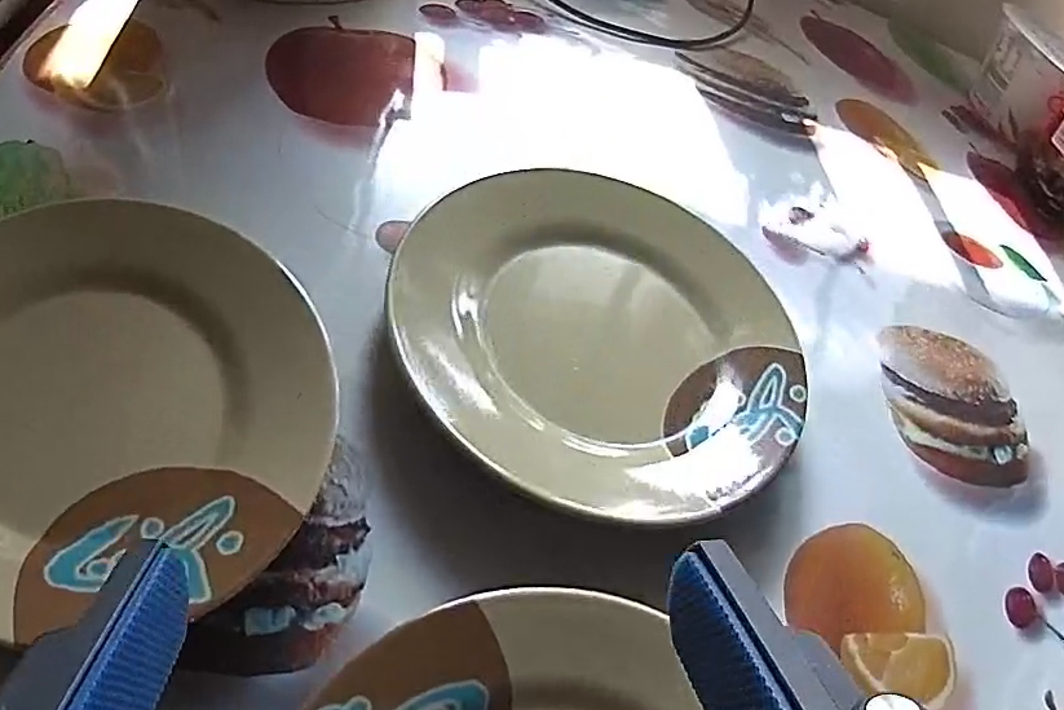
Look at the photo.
Q: Depth to the beige plate at 85,379, please. Tell me briefly.
A: About 0.22 meters.
Q: What's the camera's distance to the cream plate at 603,349? Tell me briefly.
A: The camera is 0.26 meters from the cream plate at 603,349.
Q: In the real world, how wide is the cream plate at 603,349? Tell me briefly.
A: Something like 0.14 meters.
